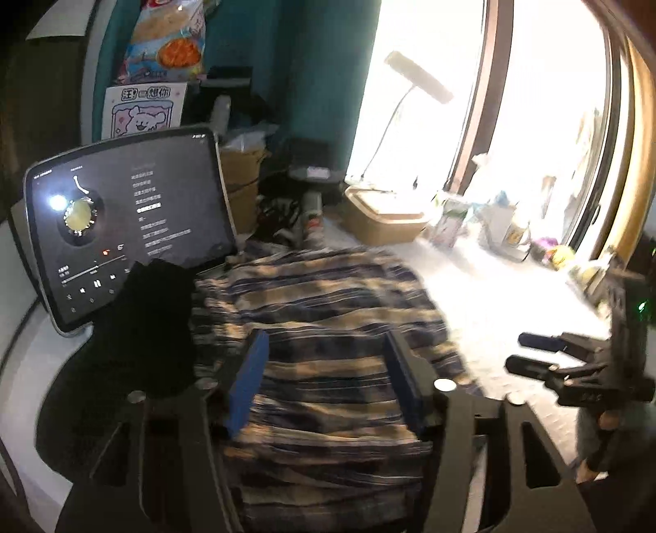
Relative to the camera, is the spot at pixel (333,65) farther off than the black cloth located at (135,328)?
yes
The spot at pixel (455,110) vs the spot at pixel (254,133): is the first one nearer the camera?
no
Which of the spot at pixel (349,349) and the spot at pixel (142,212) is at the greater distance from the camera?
the spot at pixel (142,212)
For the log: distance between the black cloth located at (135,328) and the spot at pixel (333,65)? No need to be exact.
~44 cm
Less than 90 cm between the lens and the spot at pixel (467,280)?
yes
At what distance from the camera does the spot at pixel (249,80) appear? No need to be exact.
~30 cm
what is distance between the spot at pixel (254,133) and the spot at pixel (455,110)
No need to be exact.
~59 cm
